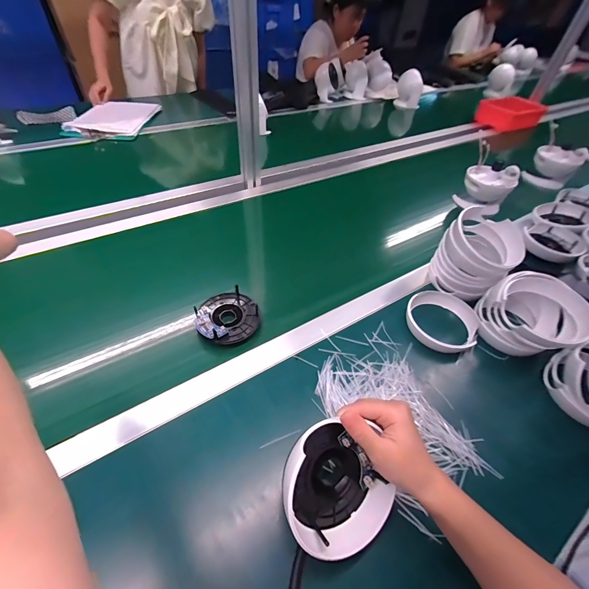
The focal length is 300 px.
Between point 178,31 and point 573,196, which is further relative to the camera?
point 178,31

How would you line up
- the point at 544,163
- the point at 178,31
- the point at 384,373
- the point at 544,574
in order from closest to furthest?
the point at 544,574 < the point at 384,373 < the point at 544,163 < the point at 178,31

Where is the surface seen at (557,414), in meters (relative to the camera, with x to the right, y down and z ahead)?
(0.384, 0.175, 0.432)

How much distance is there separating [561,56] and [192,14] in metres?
1.541

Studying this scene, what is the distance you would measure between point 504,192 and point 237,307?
0.727 m

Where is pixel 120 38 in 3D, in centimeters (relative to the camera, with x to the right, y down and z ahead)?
(-68.8, -101.0, 116.8)

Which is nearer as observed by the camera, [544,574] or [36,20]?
[544,574]

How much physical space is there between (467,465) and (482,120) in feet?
5.061

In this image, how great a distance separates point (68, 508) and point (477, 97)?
2.423m

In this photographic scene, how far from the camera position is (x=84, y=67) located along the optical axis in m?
1.721

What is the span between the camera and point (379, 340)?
48.4 centimetres

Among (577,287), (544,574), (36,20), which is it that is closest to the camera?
(544,574)

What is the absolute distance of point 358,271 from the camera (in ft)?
3.056

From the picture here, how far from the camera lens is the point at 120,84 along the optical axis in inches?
51.54

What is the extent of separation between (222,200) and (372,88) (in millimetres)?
1128

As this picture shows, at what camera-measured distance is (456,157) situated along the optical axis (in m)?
0.815

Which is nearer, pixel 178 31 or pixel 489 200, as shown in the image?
pixel 489 200

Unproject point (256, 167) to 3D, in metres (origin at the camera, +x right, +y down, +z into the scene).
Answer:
(-0.098, -0.328, 0.766)

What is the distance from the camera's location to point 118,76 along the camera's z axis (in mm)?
1281

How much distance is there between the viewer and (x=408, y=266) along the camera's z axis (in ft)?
2.651

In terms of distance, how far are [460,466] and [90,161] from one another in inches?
59.13

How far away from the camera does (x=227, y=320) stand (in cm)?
49.7

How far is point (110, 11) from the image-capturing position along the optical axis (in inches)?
44.84
